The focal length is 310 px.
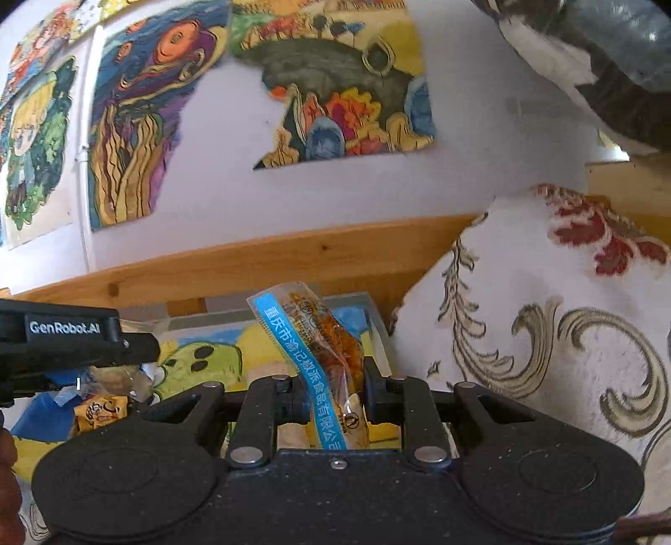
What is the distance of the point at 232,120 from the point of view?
0.360 meters

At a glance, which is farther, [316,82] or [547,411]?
[316,82]

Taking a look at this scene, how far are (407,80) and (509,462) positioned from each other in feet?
1.442

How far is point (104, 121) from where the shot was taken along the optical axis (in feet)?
1.127

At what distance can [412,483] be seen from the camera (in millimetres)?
48

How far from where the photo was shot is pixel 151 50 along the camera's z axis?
1.054ft

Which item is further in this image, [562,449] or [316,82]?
[316,82]

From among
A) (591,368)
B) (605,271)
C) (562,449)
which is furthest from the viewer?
(605,271)

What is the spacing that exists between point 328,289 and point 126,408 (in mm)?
238

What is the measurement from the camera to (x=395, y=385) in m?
0.099

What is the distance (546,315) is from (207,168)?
41.0 centimetres

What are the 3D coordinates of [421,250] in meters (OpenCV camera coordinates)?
(0.089, -0.042, 0.332)

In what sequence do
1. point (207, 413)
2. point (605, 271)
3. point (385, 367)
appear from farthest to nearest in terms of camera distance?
point (385, 367), point (605, 271), point (207, 413)

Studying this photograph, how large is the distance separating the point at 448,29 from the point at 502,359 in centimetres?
46.0

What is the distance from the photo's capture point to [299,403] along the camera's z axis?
96mm

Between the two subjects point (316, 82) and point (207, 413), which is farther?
point (316, 82)

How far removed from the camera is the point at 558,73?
0.684ft

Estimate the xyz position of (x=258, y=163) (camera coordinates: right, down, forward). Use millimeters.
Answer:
(-105, -162, 375)

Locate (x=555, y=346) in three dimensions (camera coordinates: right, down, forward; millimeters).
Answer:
(112, 30, 134)

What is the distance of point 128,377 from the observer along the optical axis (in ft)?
0.481

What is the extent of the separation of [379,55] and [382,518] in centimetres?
46.7

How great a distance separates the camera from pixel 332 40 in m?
0.332
